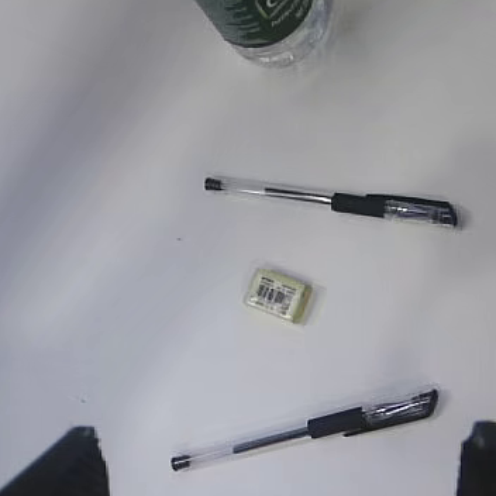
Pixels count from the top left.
Input: Tell me the sideways distance I'd have to cover to line up with the pen at pixel [358, 420]. Roughly is fine.
Output: right 4 centimeters
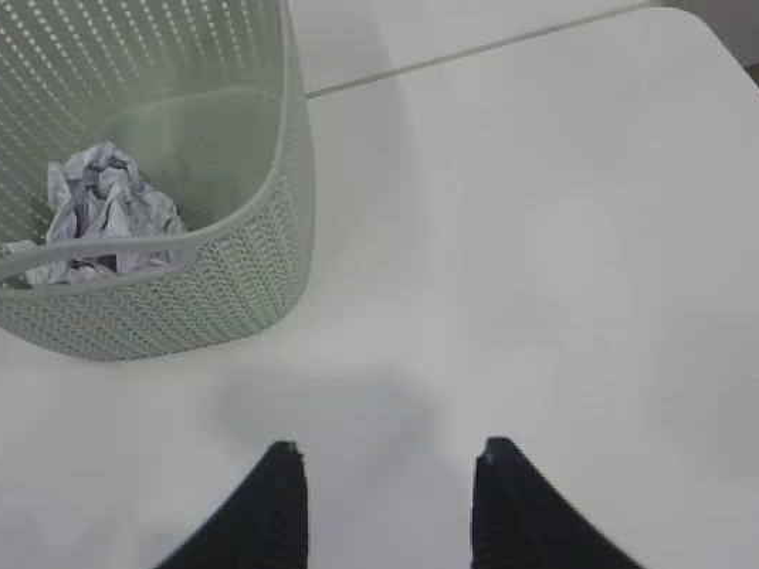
Input: Tell me the sideways distance I'd have to cover to line up with the basket at pixel [192, 84]. Roughly is fine.
Output: left 11 centimeters
